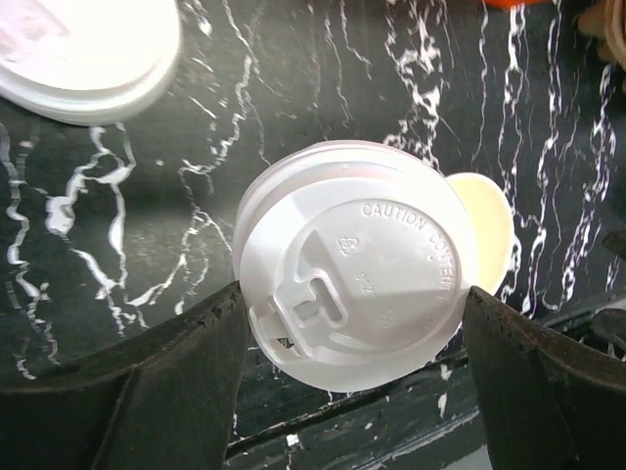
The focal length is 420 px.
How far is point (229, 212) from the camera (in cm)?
27.2
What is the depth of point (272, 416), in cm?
32.6
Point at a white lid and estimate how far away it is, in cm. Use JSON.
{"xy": [357, 268], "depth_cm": 13.6}
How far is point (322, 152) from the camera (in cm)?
12.9
